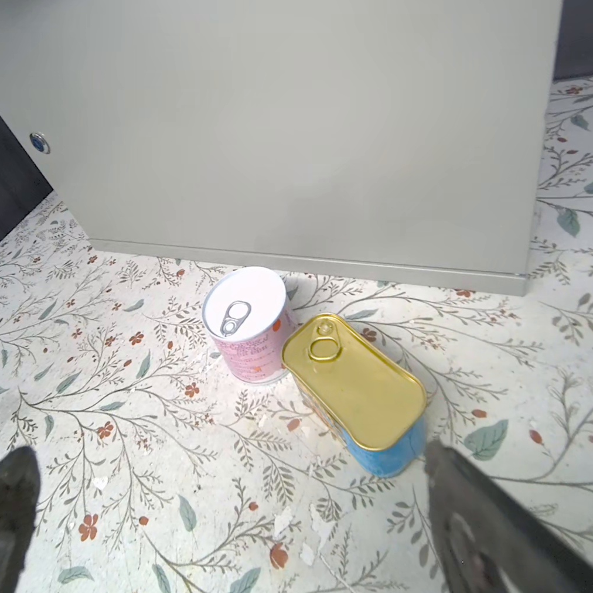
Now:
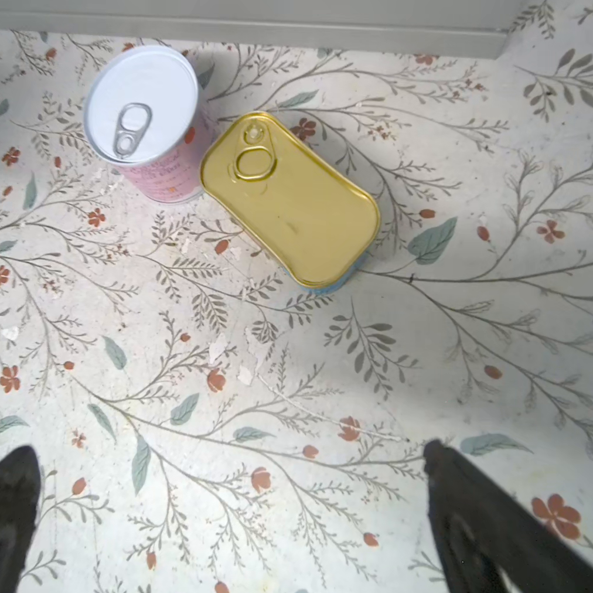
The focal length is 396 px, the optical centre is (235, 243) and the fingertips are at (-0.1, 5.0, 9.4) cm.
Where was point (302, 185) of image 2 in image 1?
[362, 367]
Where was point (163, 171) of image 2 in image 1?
[254, 350]
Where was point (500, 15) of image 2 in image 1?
[518, 264]
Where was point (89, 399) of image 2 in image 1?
[155, 559]
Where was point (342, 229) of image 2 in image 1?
[395, 404]
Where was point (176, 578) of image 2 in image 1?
out of view
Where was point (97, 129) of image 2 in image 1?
[210, 316]
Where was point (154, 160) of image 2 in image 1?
[248, 340]
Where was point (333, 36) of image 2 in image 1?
[389, 273]
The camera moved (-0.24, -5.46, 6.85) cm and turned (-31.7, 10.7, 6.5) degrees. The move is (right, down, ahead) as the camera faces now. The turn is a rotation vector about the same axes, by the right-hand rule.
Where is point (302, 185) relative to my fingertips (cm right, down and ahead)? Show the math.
Same point in image 1: (362, 367)
Lens distortion: small, but non-square pixels can throw off triangulation
Depth ≈ 21.0 cm
Right of the camera ≈ 3.6 cm
Down from the camera ≈ -2.9 cm
Offset = (right, down, depth) - fingertips = (3.6, -2.9, 21.0) - (-0.1, 5.0, 9.4) = (3.7, -7.9, 11.6) cm
Between the fingers? no
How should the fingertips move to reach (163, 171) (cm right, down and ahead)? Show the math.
Same point in image 1: (254, 350)
Lens distortion: small, but non-square pixels can throw off triangulation
Depth ≈ 23.6 cm
Right of the camera ≈ -4.3 cm
Down from the camera ≈ -4.0 cm
Offset = (right, down, depth) - fingertips = (-4.3, -4.0, 23.6) - (-0.1, 5.0, 9.4) = (-4.2, -9.0, 14.2) cm
Between the fingers? no
